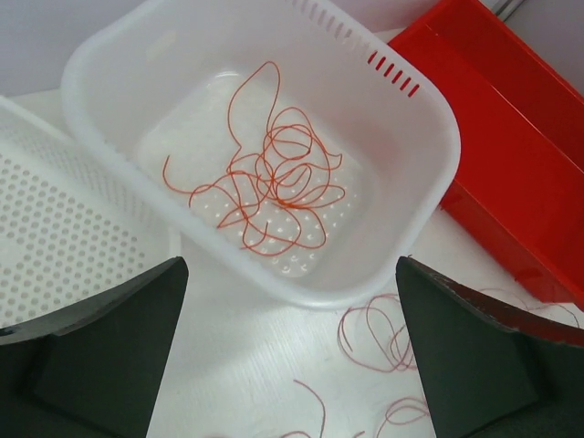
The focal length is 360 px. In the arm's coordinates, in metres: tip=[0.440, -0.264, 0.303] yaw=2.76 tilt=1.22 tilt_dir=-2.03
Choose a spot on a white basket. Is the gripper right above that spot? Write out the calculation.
White basket: pixel (147, 84)
Where the gripper would land: (241, 317)
Offset right in the image ~ -0.122 m
Offset up in the image ~ 0.244 m
Image right, in the arm's axes = (cos(yaw), sin(yaw)) = (cos(2.76), sin(2.76)) = (-0.928, 0.372)
Image up, in the arm's axes = (-sin(yaw), cos(yaw)) = (-0.372, -0.928)
Move = offset right * image right + offset up * image up = -0.122 * (-0.928, 0.372) + 0.244 * (-0.372, -0.928) = (0.022, -0.272) m
Goal = tip + move = (0.440, -0.264) + (0.022, -0.272) = (0.462, -0.536) m
Length of the move = sqrt(0.022**2 + (-0.272)**2) = 0.273 m
Lined up (within 0.02 m)? 0.273 >= 0.02, so no
